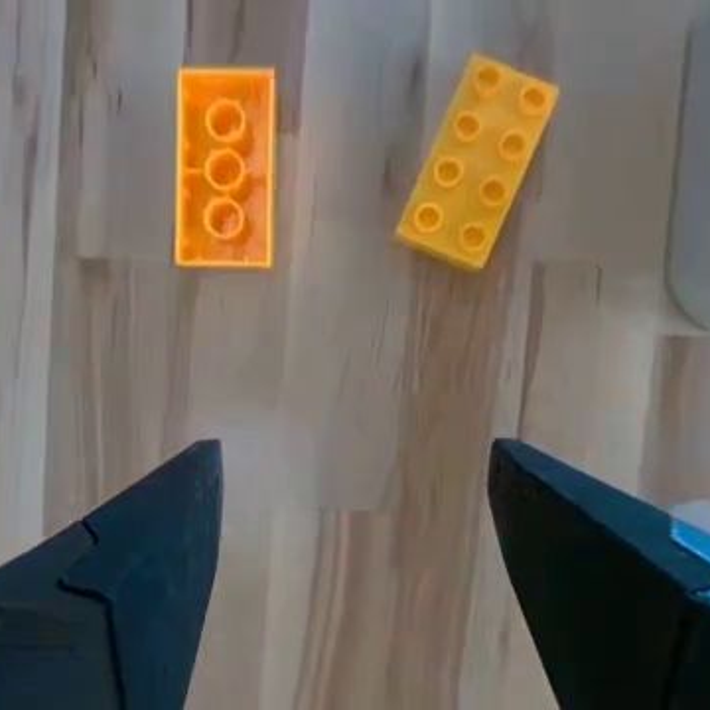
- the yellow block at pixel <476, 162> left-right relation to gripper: right
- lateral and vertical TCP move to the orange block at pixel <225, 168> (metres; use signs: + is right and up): -0.036, 0.040
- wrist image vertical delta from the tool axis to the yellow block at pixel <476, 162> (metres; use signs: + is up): 0.042
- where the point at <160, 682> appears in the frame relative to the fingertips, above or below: below
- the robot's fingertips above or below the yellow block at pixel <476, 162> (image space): below
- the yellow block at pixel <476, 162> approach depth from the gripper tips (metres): 0.126
